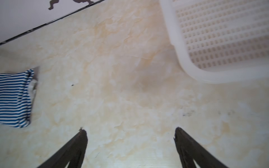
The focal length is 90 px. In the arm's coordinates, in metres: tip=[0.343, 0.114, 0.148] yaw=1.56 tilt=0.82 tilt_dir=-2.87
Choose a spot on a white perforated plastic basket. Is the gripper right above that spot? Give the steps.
White perforated plastic basket: at (181, 58)
Going straight down, the gripper lands at: (146, 121)
Error right in the image ≈ 0.066 m
Error up in the image ≈ 0.085 m
Image right, in the arm's axes = (cos(yaw), sin(yaw)) = (cos(1.56), sin(1.56)) = (0.011, 1.000)
Image up, in the arm's axes = (-sin(yaw), cos(yaw)) = (-1.000, 0.011)
Move = error right · image right + error up · image up = 0.066 · (0.011, 1.000) + 0.085 · (-1.000, 0.011) = (-0.084, 0.067) m
Target = tip + move = (0.343, 0.114) + (-0.084, 0.067) = (0.259, 0.181) m
Distance to move = √((-0.084)² + 0.067²) = 0.107 m
Lined up (within 0.02 m)? 0.107 ≥ 0.02, so no
